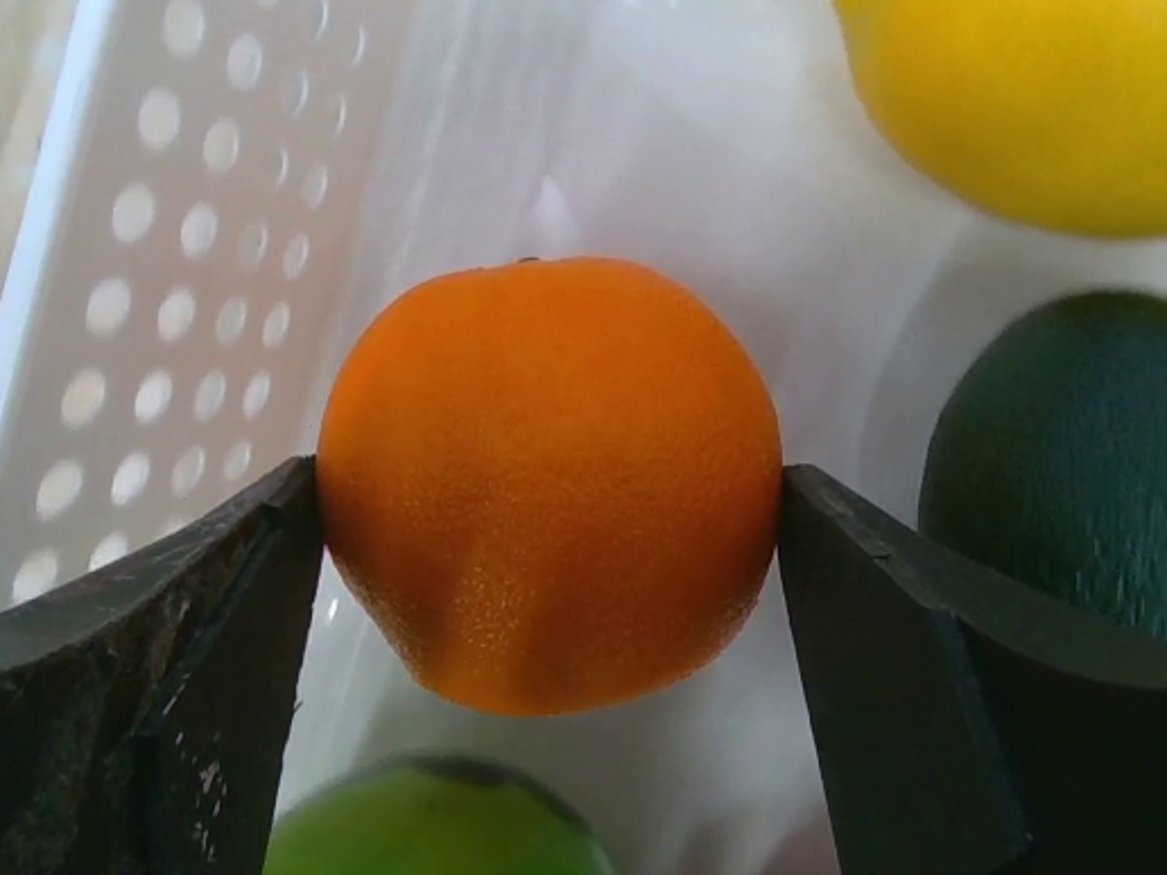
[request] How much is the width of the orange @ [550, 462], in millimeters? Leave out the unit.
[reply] 68
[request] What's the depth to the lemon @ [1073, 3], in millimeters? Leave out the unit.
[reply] 116
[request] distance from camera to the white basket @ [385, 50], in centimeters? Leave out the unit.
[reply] 18.9
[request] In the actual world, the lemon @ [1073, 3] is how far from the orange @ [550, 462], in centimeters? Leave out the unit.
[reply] 9.2
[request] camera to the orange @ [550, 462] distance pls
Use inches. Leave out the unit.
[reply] 4.7
